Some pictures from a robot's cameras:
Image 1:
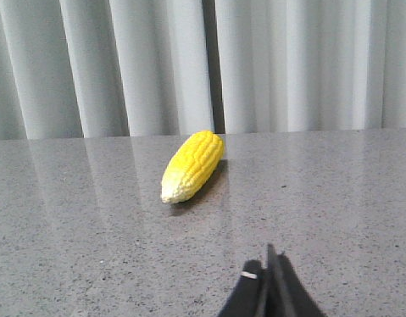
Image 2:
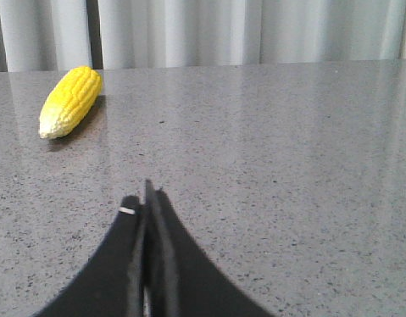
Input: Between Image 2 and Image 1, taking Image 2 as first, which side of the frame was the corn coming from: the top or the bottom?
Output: The top
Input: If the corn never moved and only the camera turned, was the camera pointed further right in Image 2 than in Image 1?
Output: Yes
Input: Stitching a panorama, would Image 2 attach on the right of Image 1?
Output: Yes
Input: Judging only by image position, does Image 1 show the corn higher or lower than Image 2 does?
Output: Lower
